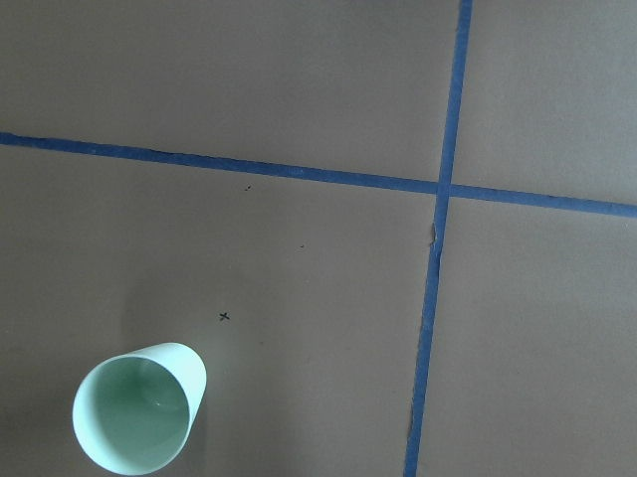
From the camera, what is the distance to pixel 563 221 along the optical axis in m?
0.376

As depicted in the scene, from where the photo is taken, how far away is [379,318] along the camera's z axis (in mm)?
375

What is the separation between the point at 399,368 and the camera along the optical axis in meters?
0.375

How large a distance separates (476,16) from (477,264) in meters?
0.204

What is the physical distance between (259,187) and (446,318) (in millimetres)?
187

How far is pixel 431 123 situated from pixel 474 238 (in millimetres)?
100

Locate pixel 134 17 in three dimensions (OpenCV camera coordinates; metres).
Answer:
(-0.151, -0.180, 0.375)

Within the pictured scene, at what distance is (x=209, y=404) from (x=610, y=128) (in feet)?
1.307

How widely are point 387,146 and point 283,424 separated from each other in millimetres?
243

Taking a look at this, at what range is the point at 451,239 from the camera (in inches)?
14.80

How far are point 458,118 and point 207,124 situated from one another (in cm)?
20.4

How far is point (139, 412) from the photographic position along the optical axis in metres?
0.352

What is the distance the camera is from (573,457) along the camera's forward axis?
0.376m

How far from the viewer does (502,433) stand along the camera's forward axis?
37.6cm

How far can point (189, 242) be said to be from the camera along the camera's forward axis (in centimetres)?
37.4

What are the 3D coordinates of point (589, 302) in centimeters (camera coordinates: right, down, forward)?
(22.1, 5.4, 37.7)

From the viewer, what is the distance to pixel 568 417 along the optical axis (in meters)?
0.376

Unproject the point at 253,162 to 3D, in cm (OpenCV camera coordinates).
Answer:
(-5.4, -6.1, 37.5)
